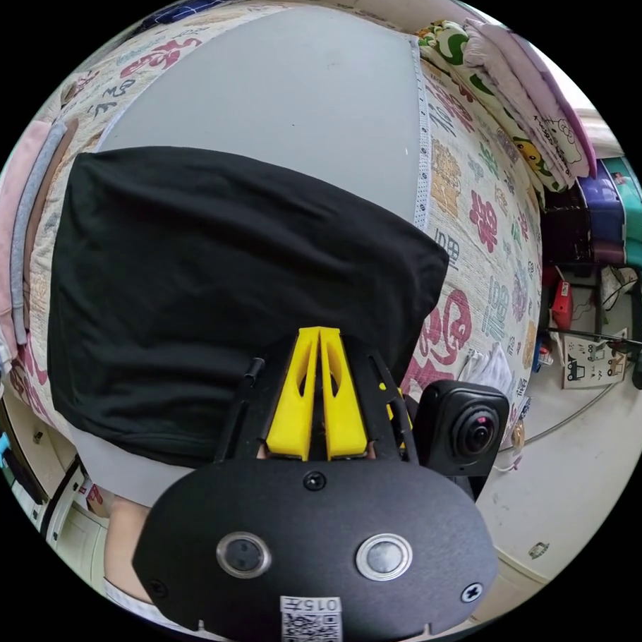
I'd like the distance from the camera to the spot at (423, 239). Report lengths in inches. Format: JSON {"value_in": 12.2}
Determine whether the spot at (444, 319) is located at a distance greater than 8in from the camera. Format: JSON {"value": true}
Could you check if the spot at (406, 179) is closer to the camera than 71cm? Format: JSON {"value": true}
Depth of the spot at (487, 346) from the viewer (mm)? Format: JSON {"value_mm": 507}
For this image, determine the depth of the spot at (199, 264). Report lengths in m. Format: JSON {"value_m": 0.209}
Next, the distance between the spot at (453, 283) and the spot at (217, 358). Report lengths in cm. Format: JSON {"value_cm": 50.5}
